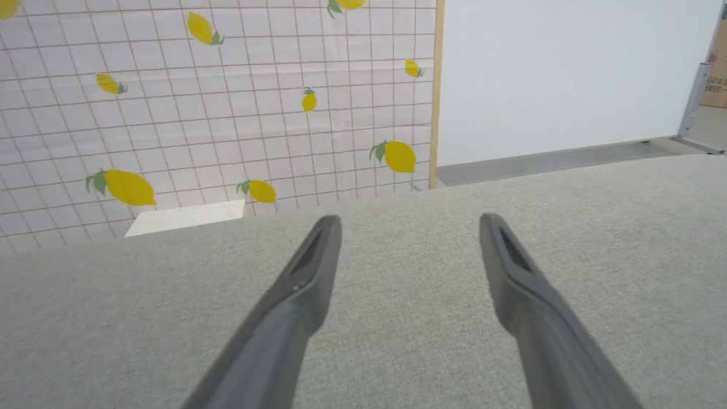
nearer the camera? the spot at <482, 69> or the spot at <70, 45> The spot at <70, 45>
nearer the camera? the plain white panel at <570, 48> or the spot at <475, 350> The spot at <475, 350>
nearer the camera? the spot at <691, 89> or the spot at <95, 163> The spot at <95, 163>
What's the camera's distance to the spot at <561, 121>? Roughly is fine. Roughly 1.15 m
